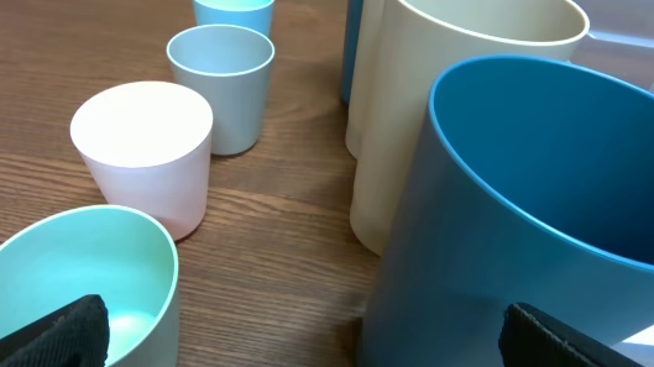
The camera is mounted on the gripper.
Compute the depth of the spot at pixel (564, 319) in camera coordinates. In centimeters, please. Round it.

10 centimeters

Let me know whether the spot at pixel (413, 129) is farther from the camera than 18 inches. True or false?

False

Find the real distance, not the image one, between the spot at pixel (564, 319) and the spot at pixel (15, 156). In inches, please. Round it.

14 inches

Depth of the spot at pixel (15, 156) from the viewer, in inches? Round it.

12 inches

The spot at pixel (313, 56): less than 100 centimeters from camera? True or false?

True

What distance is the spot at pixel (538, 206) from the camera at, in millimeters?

173 millimeters

